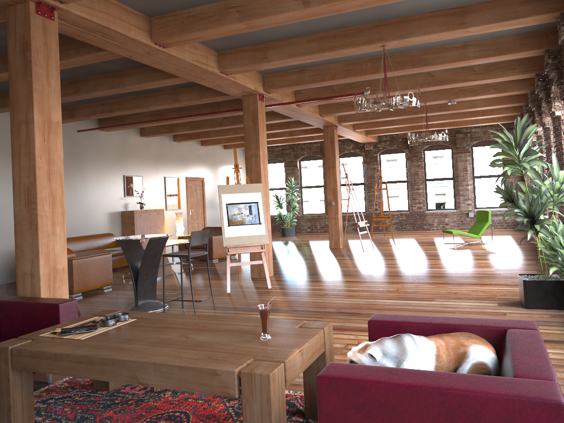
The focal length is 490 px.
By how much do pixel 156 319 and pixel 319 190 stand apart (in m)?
14.6

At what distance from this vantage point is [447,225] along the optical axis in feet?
51.7

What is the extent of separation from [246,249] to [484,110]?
803cm

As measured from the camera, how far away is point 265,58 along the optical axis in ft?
21.3

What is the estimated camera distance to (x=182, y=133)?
12450 mm

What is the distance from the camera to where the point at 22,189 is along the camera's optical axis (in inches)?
163

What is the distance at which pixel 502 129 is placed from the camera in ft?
49.6

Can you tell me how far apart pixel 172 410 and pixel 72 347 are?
0.79 meters

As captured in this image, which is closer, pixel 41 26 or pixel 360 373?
pixel 360 373

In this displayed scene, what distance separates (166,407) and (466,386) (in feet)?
6.71

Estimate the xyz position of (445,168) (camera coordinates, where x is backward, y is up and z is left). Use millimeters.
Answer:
(-15960, 677, -5342)

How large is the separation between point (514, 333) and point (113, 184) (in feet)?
35.3

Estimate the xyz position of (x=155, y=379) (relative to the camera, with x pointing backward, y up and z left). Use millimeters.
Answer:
(-2325, -909, 602)

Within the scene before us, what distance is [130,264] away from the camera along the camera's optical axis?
6.08m

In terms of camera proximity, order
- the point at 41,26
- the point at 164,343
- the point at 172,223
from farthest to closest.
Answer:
the point at 172,223 > the point at 41,26 > the point at 164,343

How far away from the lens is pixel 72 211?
1057 centimetres

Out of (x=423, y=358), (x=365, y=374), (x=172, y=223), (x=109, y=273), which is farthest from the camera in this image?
(x=172, y=223)

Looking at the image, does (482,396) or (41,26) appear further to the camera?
(41,26)

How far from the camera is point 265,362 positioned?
224cm

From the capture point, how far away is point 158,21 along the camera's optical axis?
539cm

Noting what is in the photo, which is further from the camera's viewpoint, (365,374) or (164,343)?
(164,343)

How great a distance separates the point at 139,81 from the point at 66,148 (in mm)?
4131

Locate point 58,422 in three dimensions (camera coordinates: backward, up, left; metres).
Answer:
(-2.95, -1.41, 1.35)
